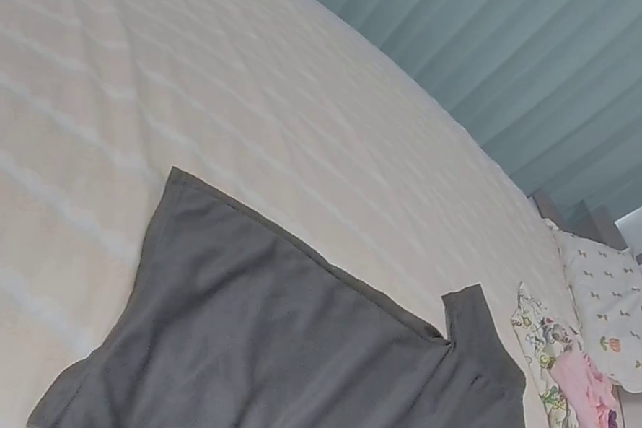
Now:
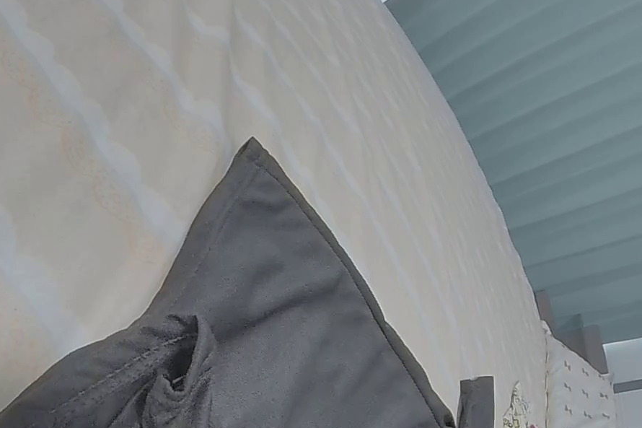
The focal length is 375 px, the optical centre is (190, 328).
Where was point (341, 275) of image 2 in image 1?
[275, 241]
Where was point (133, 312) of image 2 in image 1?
[116, 312]
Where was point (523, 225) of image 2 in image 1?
[497, 134]
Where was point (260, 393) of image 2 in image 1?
[223, 343]
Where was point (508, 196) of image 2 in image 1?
[473, 112]
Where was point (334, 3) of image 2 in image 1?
[232, 9]
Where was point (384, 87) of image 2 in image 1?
[298, 66]
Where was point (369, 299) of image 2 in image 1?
[309, 252]
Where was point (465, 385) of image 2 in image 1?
[448, 298]
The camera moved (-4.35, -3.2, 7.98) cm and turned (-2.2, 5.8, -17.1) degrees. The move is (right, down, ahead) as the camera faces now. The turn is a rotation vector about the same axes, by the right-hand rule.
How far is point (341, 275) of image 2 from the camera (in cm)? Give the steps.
Match in image 1: (275, 241)
Lens distortion: too large to triangulate
Depth by eye: about 26.2 cm
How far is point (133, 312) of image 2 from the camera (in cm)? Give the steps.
Match in image 1: (116, 312)
Lens distortion: small
Without the rotation = (116, 312) rotated by (2.2, -5.8, 17.1) degrees = (86, 270)
Shift in x = 86 - 133 = -47 px
Pixels from centre = 86 - 190 = -104 px
Depth = (focal length * move right - pixels from centre * move ahead) / shift = (375 * (-4.35) - (-104) * 7.98) / (-47) = (-1631.25 - (-829.92)) / (-47) = -801.33 / (-47) = 17.0 cm
